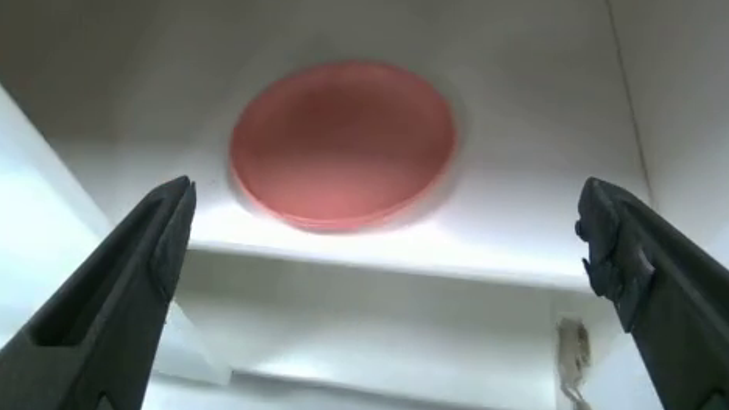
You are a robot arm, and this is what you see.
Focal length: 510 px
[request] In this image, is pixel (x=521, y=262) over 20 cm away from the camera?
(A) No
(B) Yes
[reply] (B) Yes
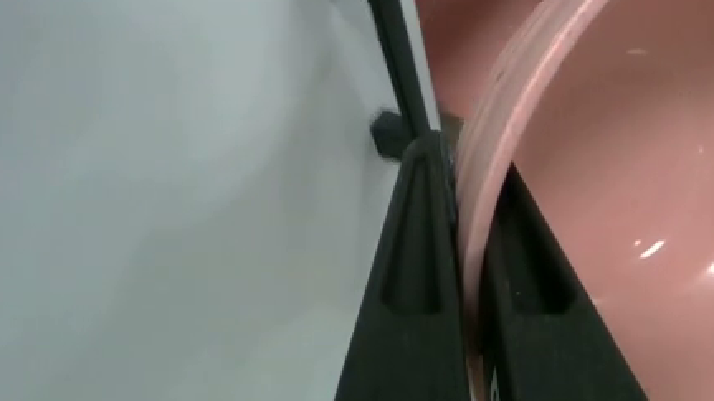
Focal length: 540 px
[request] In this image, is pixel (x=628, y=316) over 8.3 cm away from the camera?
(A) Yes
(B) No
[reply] (A) Yes
